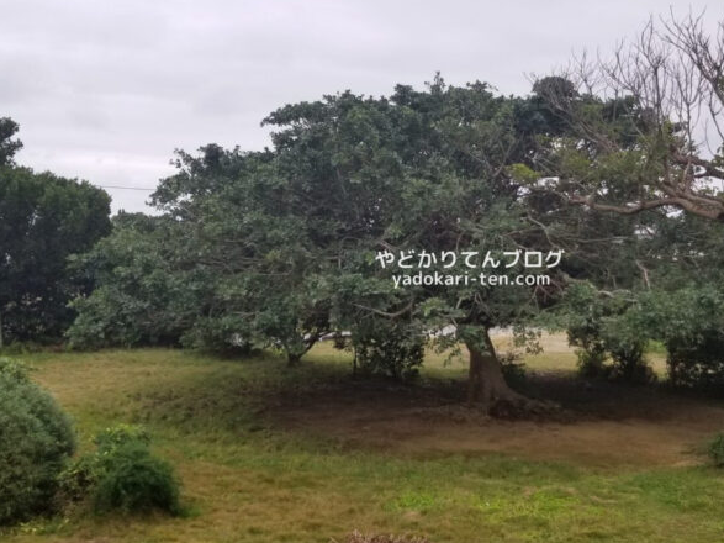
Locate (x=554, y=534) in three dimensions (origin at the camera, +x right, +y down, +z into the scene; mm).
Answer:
(1535, 2108, 6451)

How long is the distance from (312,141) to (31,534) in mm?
5982

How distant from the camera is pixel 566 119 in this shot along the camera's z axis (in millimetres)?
11308

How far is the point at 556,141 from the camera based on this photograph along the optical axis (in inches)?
425

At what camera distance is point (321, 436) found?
35.8ft

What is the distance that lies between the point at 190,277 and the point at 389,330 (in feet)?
8.95

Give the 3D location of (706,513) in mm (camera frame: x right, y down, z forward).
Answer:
(3046, 2158, 6996)

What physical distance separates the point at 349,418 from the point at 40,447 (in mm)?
5179

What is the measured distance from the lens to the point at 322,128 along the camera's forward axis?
434 inches

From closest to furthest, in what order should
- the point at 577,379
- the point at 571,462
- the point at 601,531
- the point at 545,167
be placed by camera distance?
1. the point at 601,531
2. the point at 571,462
3. the point at 545,167
4. the point at 577,379

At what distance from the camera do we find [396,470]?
9.06m

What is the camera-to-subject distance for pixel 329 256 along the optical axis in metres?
10.7

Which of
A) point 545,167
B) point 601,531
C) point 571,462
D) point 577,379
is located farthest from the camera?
point 577,379

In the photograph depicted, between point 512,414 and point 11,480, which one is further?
point 512,414

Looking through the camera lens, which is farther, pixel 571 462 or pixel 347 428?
pixel 347 428

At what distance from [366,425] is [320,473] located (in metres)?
2.51

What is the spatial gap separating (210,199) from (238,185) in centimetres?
40

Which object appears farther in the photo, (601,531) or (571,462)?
(571,462)

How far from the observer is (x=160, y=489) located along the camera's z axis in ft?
24.4

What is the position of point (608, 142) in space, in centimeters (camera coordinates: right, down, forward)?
(311, -164, 1011)

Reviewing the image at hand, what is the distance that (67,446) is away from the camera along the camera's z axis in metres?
8.04

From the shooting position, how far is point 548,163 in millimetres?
11100

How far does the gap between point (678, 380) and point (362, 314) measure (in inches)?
299
